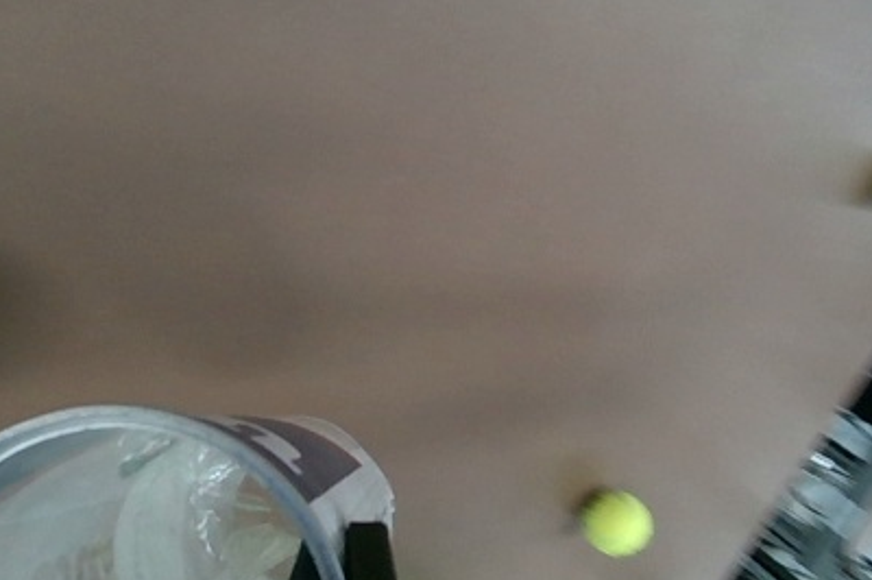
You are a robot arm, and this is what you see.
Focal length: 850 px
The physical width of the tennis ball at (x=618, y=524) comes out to 73 mm.
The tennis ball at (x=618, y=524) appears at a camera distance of 879 mm.
